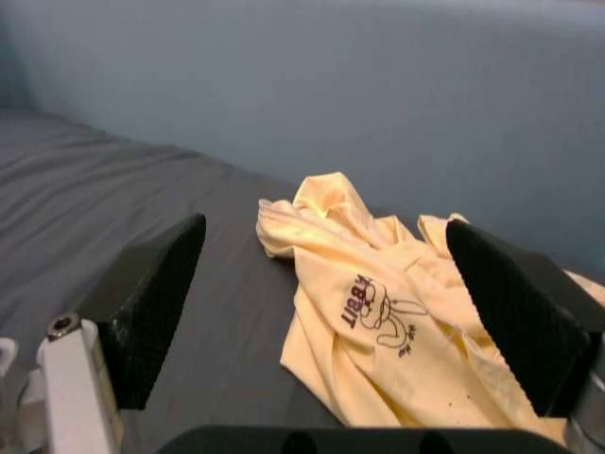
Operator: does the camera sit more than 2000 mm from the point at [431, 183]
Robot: no
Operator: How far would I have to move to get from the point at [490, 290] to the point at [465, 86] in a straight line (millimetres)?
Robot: 654
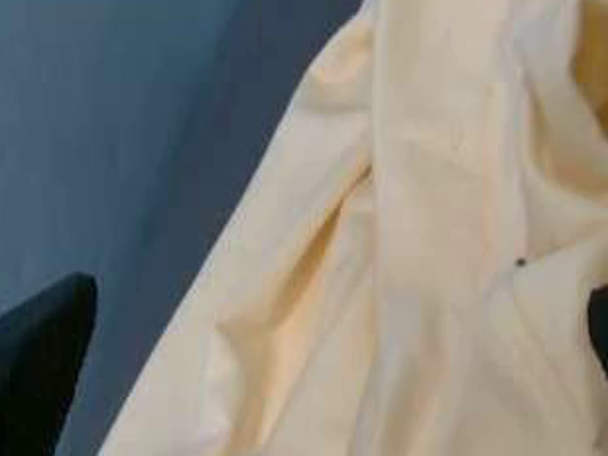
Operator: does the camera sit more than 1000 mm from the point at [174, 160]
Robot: no
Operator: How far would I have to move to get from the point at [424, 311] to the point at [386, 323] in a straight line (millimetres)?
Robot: 12
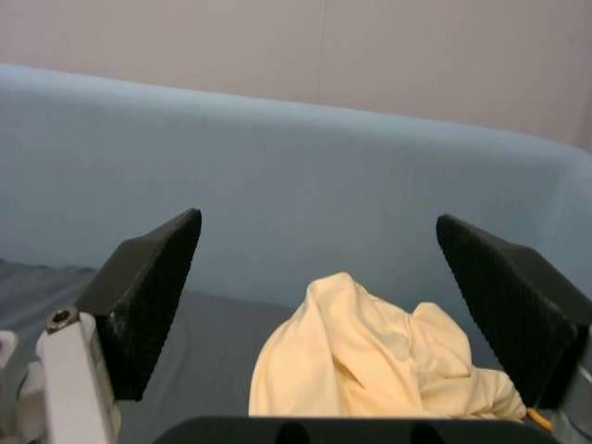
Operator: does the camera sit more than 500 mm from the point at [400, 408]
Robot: no
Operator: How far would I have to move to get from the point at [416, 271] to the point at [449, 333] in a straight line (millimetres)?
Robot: 201
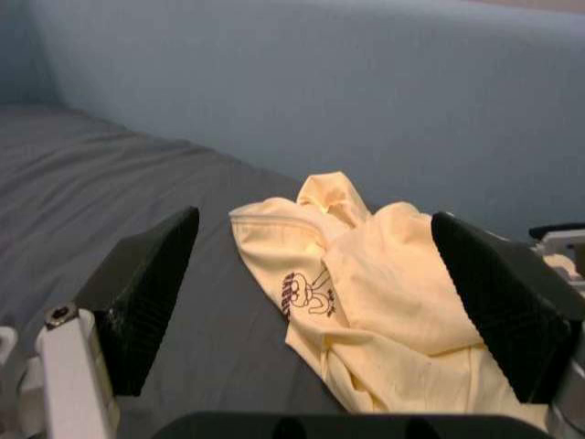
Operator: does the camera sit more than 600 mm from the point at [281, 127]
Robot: yes
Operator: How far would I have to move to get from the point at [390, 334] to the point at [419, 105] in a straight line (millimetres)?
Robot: 495
